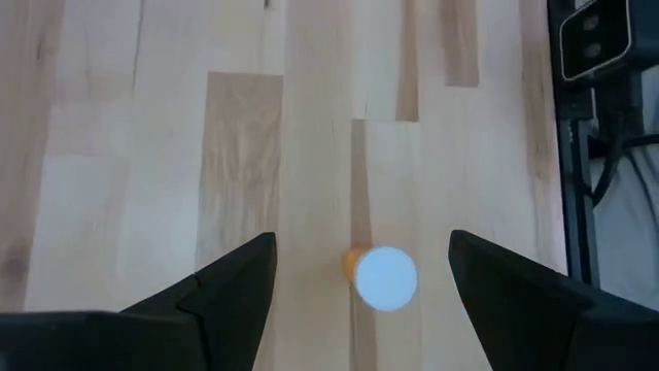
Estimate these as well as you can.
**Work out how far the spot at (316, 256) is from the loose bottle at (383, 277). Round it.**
7 cm

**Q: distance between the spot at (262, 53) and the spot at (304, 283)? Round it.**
15 cm

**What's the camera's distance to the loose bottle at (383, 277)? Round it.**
14 cm

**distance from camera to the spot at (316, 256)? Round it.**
20 cm

